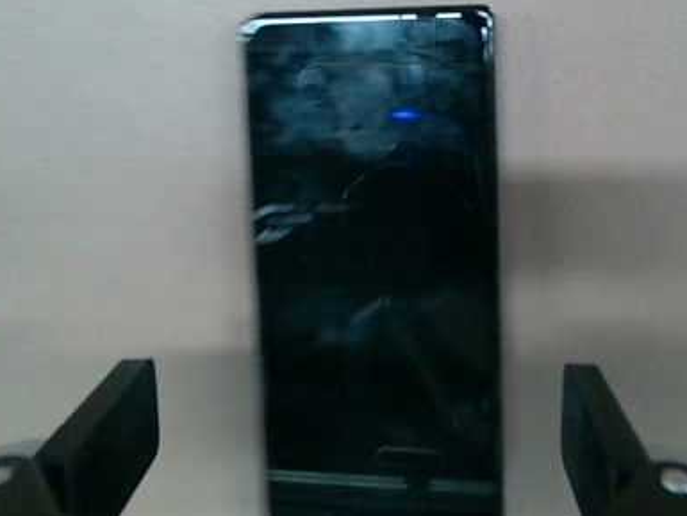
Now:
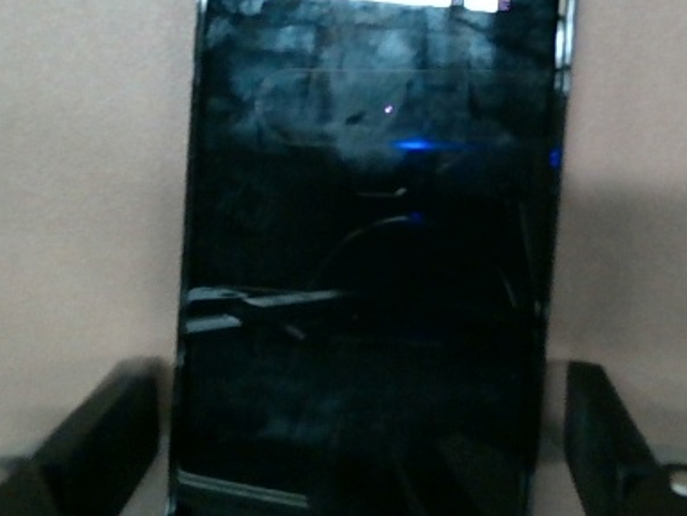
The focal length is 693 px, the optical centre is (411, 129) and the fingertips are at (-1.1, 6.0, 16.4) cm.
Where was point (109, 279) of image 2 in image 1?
[196, 254]
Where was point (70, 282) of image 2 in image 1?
[168, 260]
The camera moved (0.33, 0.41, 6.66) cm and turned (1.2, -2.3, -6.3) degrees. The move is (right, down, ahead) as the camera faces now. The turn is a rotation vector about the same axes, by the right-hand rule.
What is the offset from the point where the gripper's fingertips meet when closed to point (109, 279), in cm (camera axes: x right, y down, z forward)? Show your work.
Match in image 1: (196, 254)
Lens distortion: small
Corrected for the turn = (196, 254) rotated by (-1.2, 2.3, 6.3) degrees = (212, 245)
Disparity in x = 212 - 109 = 103 px
Pixels from centre = 212 - 411 = -199 px
Depth = (focal length * move right - pixels from centre * move ahead) / disparity = (693 * 0.33 - (-199) * 6.66) / 103 = (228.69 - (-1325.34)) / 103 = 1554.03 / 103 = 15.1 cm
Right of the camera = (x - centre x) * depth / focal length = (109 - 411) * 15.1 / 693 = -6.6 cm
Down from the camera = (y - centre y) * depth / focal length = (279 - 129) * 15.1 / 693 = 3.3 cm
From the fingertips = (right, down, depth) - fingertips = (-6.6, 3.3, 15.1) - (-1.1, 6.0, 16.4) = (-5.5, -2.7, -1.3) cm
Would closing now pinch that exact spot? no
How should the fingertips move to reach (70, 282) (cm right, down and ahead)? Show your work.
Match in image 1: (168, 260)
Lens distortion: small
Corrected for the turn = (168, 260) rotated by (-1.2, 2.3, 6.3) degrees = (184, 247)
Disparity in x = 184 - 70 = 114 px
Pixels from centre = 184 - 411 = -227 px
Depth = (focal length * move right - pixels from centre * move ahead) / disparity = (693 * 0.33 - (-227) * 6.66) / 114 = (228.69 - (-1511.82)) / 114 = 1740.51 / 114 = 15.3 cm
Right of the camera = (x - centre x) * depth / focal length = (70 - 411) * 15.3 / 693 = -7.5 cm
Down from the camera = (y - centre y) * depth / focal length = (282 - 129) * 15.3 / 693 = 3.4 cm
From the fingertips = (right, down, depth) - fingertips = (-7.5, 3.4, 15.3) - (-1.1, 6.0, 16.4) = (-6.4, -2.6, -1.1) cm
Would closing now pinch that exact spot? no
